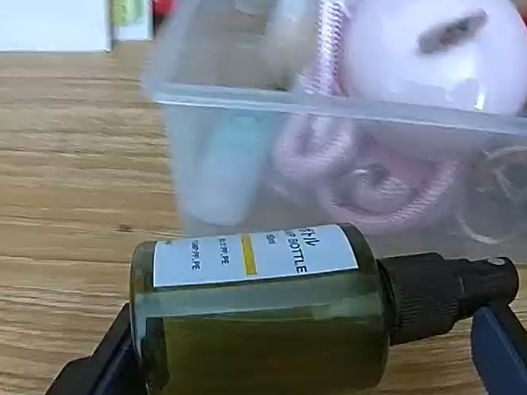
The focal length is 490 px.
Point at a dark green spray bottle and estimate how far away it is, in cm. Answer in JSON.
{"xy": [262, 318], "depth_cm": 9.2}
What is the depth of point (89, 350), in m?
0.139
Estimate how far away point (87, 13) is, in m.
0.235
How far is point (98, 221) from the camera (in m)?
0.174
